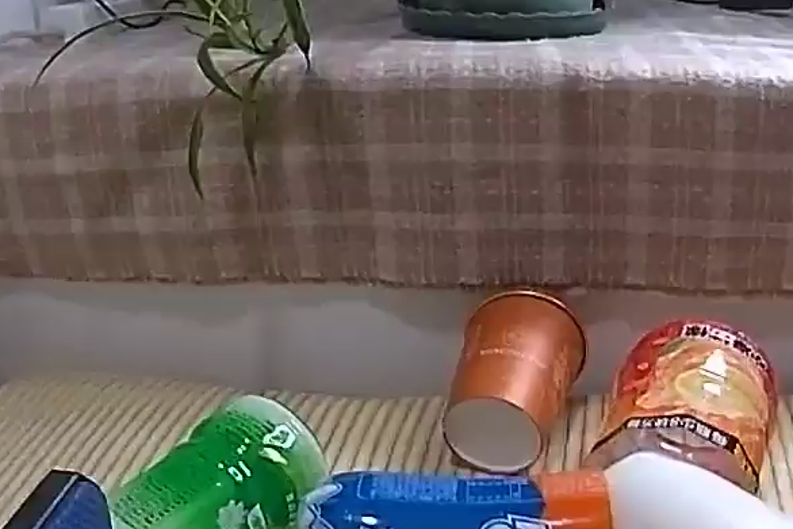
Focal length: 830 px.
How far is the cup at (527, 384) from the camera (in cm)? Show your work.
Physical span ≈ 5.7 cm
Edges: (458, 367), (566, 394)
Span in the image = √((566 − 458)² + (394 − 367)²) = 111 px
Distance = focal length × physical span / span in the image = 830 × 5.7 / 111 = 42.6 cm
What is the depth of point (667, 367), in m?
0.367
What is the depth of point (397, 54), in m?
0.463
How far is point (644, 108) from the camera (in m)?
0.436
